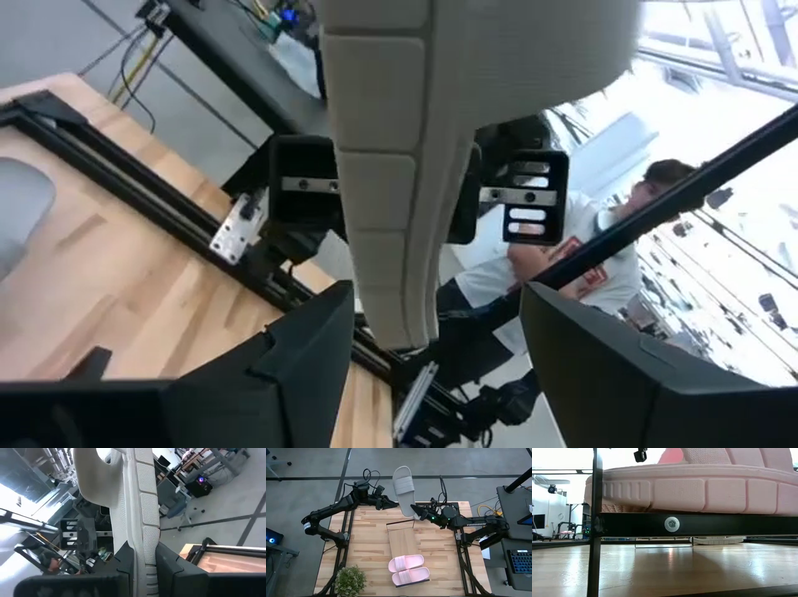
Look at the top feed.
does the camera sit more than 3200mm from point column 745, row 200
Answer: Yep
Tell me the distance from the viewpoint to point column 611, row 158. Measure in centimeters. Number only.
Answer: 386
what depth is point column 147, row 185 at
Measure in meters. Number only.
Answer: 0.61
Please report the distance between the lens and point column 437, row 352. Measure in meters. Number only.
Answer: 0.80
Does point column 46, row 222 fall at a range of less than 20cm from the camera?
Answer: Nope
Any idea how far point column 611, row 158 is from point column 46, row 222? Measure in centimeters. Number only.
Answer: 423
